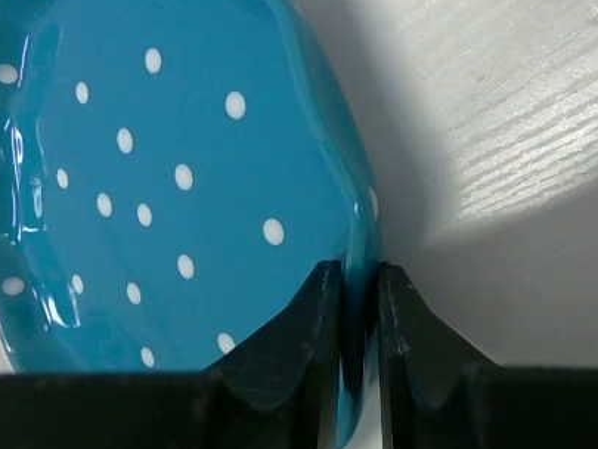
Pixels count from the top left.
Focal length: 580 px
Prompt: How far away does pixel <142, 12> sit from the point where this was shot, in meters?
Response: 0.177 m.

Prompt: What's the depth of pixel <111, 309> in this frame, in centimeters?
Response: 22.4 cm.

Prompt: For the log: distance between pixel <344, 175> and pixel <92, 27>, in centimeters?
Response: 11.3 cm.

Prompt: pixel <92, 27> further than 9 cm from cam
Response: Yes.

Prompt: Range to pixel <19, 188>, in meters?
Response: 0.242 m.

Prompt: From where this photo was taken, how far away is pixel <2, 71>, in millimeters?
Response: 223 mm.

